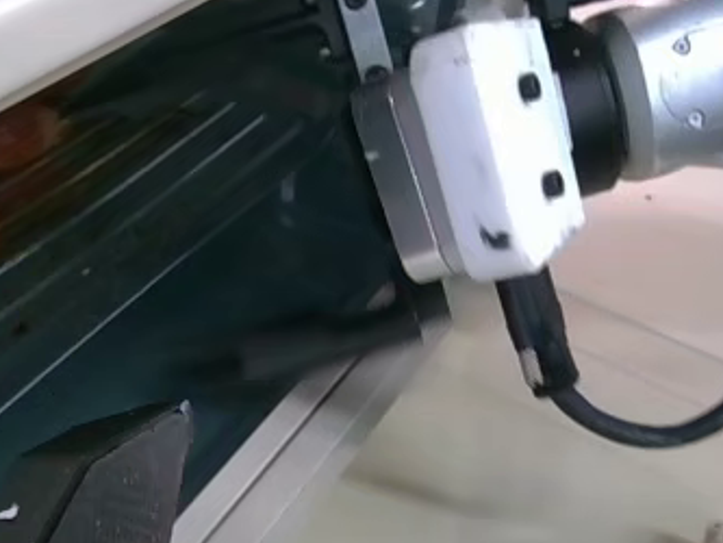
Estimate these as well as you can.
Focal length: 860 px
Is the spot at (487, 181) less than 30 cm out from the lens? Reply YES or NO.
YES

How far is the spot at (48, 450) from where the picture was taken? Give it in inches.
3.3

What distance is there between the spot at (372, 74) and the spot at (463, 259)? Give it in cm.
5.0

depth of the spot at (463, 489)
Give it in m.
0.276

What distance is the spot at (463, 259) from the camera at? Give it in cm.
18.7

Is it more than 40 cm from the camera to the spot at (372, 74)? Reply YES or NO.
NO

